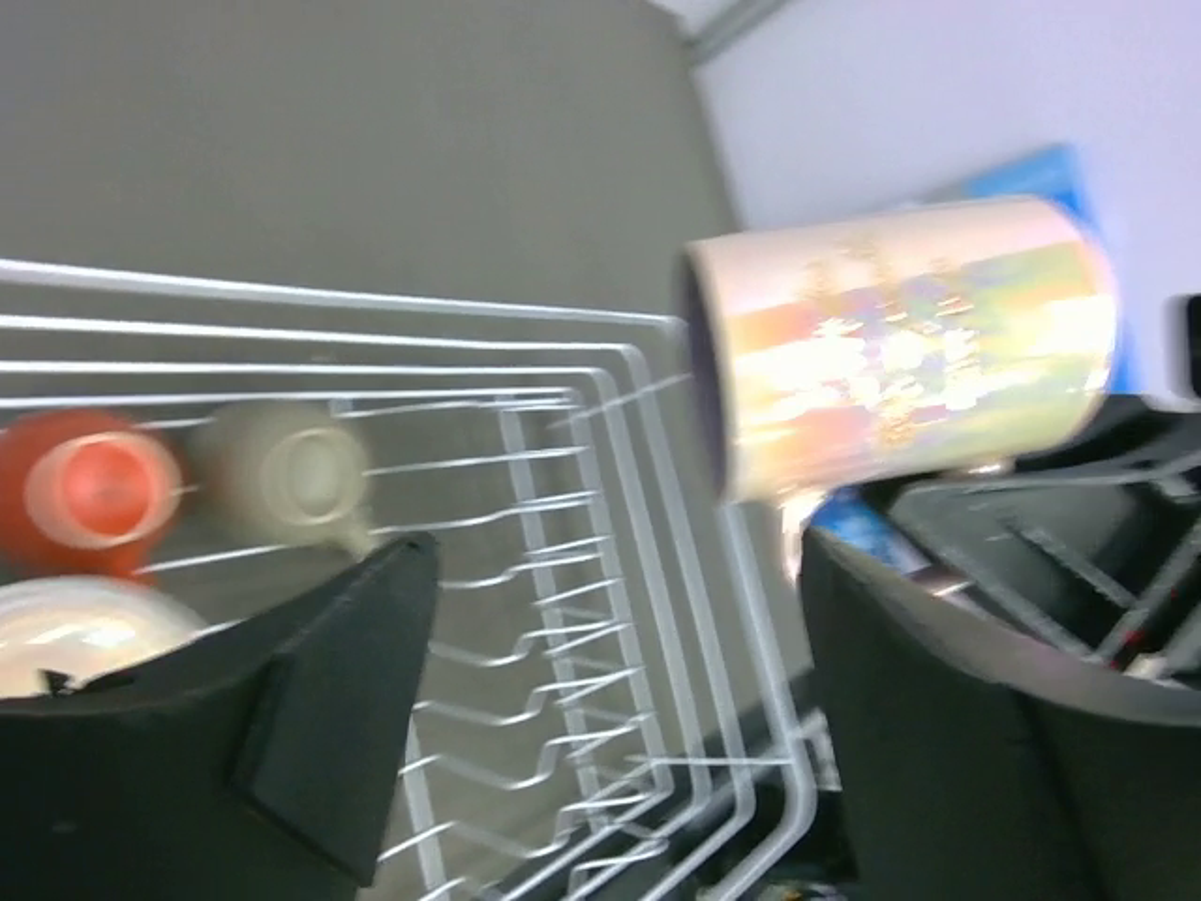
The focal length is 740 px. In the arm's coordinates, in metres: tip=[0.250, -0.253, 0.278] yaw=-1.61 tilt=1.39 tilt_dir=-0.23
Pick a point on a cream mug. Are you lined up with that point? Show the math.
Cream mug: pixel (927, 338)
Going straight down, the gripper lands at: (193, 670)
Error right in the picture ≈ 0.078 m
Error up in the picture ≈ 0.067 m
Picture right, in the arm's axes = (cos(yaw), sin(yaw)) = (cos(-1.61), sin(-1.61)) = (-0.039, -0.999)
Picture up, in the arm's axes = (-sin(yaw), cos(yaw)) = (0.999, -0.039)
Move = error right * picture right + error up * picture up = 0.078 * (-0.039, -0.999) + 0.067 * (0.999, -0.039) = (0.064, -0.081) m
Goal = tip + move = (0.250, -0.253) + (0.064, -0.081) = (0.314, -0.334) m
Distance to move = sqrt(0.064^2 + (-0.081)^2) = 0.103 m
Lined up (within 0.02 m)? 0.103 >= 0.02, so no
